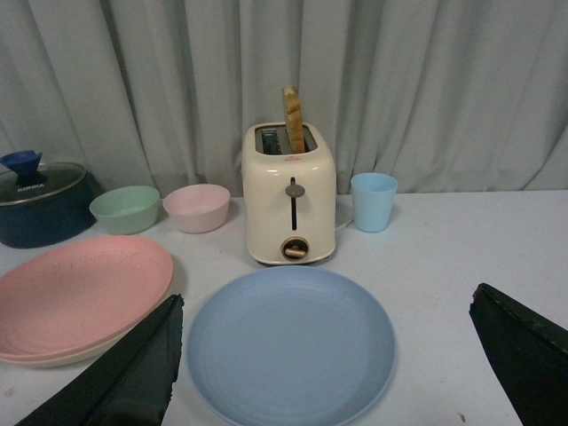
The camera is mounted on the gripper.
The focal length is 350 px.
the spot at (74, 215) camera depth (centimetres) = 59.7
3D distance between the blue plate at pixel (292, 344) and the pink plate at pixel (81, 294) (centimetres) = 29.5
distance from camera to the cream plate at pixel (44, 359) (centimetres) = 35.6
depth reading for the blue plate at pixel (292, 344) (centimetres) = 39.3
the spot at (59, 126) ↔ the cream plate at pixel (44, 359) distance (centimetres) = 43.6
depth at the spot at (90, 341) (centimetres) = 36.5
